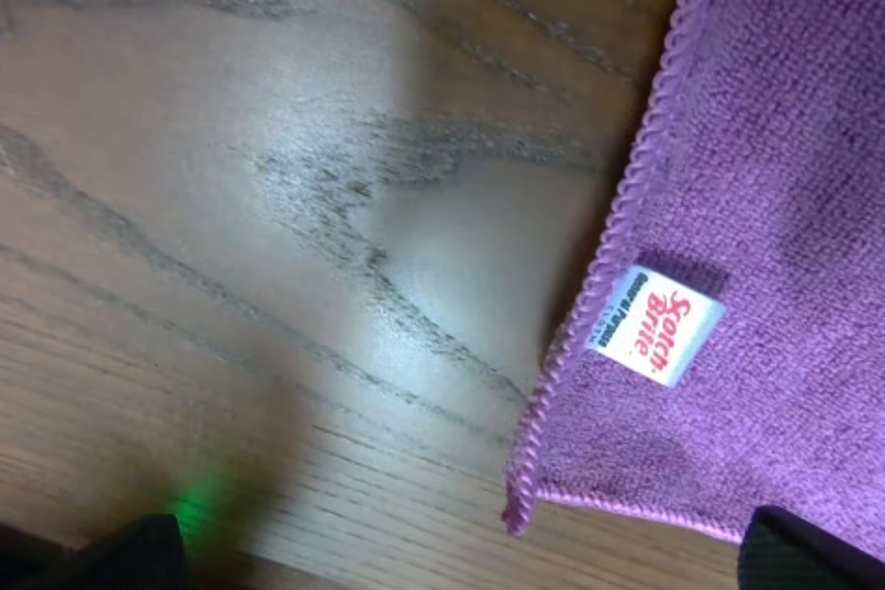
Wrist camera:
(1) The purple cloth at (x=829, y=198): offset from the fingertips, in the hand frame? Give it in millimetres. Count left and up and forward as positive.
Solution: [-73, 43, 44]
(2) is the small white tag on the gripper's right side
Solution: yep
(3) In the wrist camera, up or down from the end effector centerline, how far is the small white tag? Give it in millimetres. Count up as positive.
Solution: 19
(4) How far must the end effector move forward until its tips are level with the small white tag? Give it in millimetres.
Solution: 41
